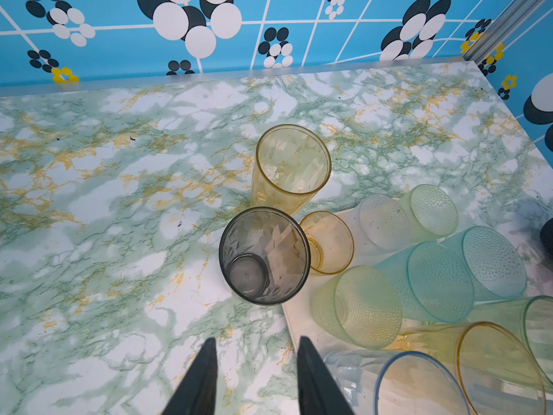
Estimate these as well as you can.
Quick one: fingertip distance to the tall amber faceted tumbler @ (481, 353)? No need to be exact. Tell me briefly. 255 millimetres away.
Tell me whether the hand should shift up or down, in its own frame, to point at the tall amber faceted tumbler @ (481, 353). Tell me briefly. It's down.
